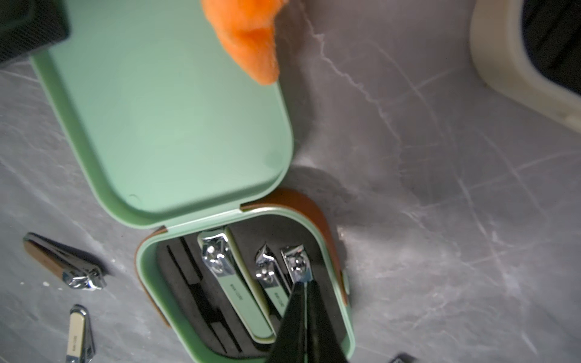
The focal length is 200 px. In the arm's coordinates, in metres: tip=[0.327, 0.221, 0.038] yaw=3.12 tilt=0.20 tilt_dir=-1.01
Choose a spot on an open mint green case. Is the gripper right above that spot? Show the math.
Open mint green case: at (204, 218)
Spot straight below the gripper: (298, 272)
Gap right in the picture ≈ -0.047 m
Gap up in the picture ≈ 0.030 m
Picture right, in the arm's axes = (cos(yaw), sin(yaw)) = (cos(3.12), sin(3.12)) = (-1.000, 0.022)
Picture up, in the arm's axes = (-sin(yaw), cos(yaw)) = (-0.022, -1.000)
Move = gap right × picture right + gap up × picture up = -0.047 × (-1.000, 0.022) + 0.030 × (-0.022, -1.000) = (0.046, -0.031) m
Target = tip + move = (0.327, 0.221) + (0.046, -0.031) = (0.373, 0.190) m
Distance to move = √(0.046² + (-0.031)²) = 0.055 m
Lined up (within 0.02 m)? 0.055 ≥ 0.02, so no
